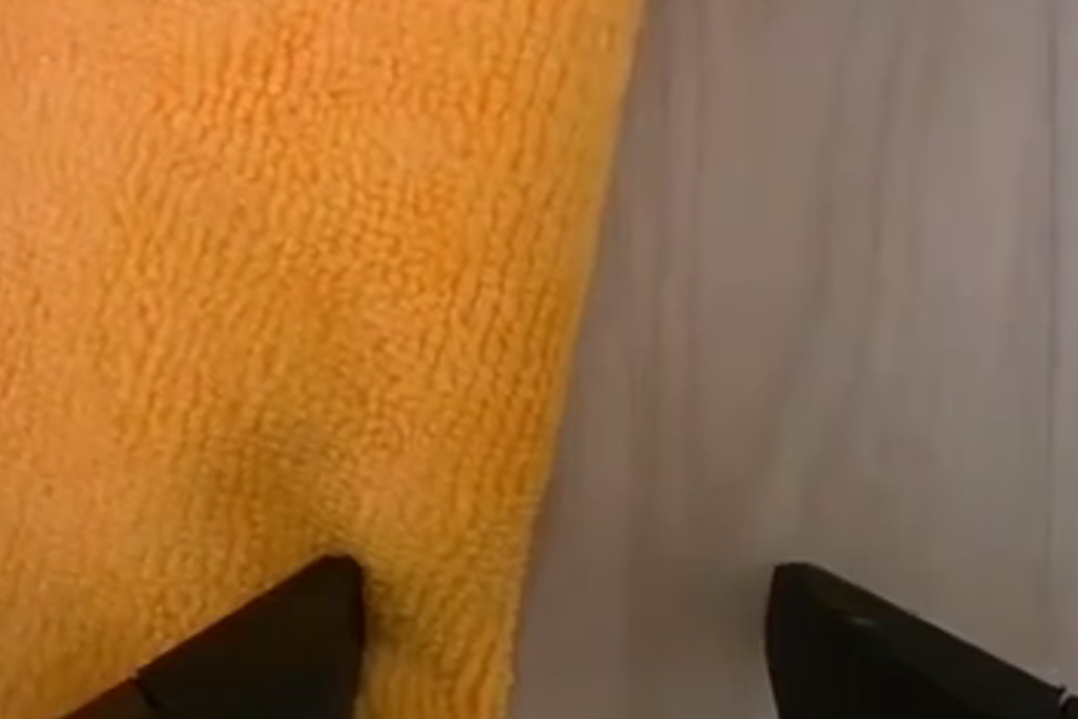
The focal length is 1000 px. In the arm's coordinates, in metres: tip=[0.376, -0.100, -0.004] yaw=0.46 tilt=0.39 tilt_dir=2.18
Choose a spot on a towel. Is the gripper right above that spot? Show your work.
Towel: pixel (47, 197)
Spot straight below the gripper: (566, 613)
Gap right in the image ≈ -0.057 m
Gap up in the image ≈ 0.046 m
Image right, in the arm's axes = (cos(yaw), sin(yaw)) = (cos(0.46), sin(0.46)) = (0.896, 0.444)
Image up, in the arm's axes = (-sin(yaw), cos(yaw)) = (-0.444, 0.896)
Move = gap right × image right + gap up × image up = -0.057 × (0.896, 0.444) + 0.046 × (-0.444, 0.896) = (-0.071, 0.016) m
New position = tip + move = (0.376, -0.100) + (-0.071, 0.016) = (0.305, -0.084) m
Distance to move = √((-0.071)² + 0.016²) = 0.073 m
Lined up (within 0.02 m)? 0.073 ≥ 0.02, so no
